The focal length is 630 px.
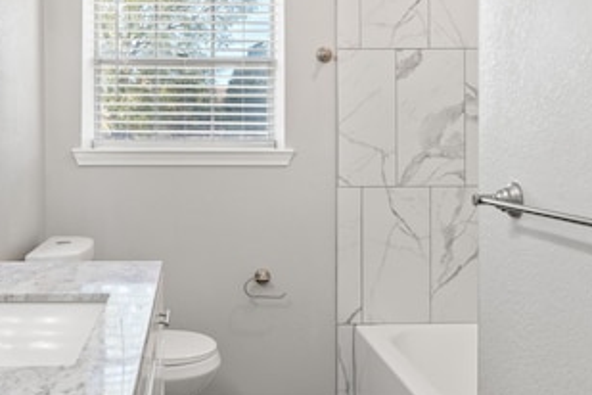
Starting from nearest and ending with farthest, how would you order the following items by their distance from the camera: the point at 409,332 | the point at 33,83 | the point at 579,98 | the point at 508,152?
the point at 579,98
the point at 508,152
the point at 33,83
the point at 409,332

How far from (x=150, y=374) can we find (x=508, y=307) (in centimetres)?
72

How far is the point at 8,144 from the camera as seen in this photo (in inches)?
82.9

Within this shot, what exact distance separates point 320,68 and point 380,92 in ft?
0.94

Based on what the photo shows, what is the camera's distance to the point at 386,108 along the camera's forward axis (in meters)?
2.86

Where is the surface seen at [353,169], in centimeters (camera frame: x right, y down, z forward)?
(24, -13, 285)

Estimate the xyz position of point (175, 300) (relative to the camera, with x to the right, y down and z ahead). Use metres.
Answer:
(-0.54, 0.45, 2.78)

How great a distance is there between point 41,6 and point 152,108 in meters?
0.66

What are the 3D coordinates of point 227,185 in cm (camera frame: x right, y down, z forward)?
(-31, -6, 277)

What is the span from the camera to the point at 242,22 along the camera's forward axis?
2.81m

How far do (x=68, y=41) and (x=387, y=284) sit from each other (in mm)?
1785

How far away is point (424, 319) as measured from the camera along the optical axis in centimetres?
297

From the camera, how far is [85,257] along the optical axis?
2.39 meters

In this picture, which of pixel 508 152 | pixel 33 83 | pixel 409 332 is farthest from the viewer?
pixel 409 332

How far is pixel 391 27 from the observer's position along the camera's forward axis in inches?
111

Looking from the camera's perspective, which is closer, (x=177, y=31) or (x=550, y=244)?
(x=550, y=244)

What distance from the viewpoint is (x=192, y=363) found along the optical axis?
2306 mm

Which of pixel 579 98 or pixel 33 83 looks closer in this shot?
pixel 579 98

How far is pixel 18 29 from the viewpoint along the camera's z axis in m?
2.18

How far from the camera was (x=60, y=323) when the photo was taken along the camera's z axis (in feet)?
4.34

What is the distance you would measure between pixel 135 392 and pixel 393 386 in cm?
167

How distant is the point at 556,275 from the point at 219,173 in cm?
180
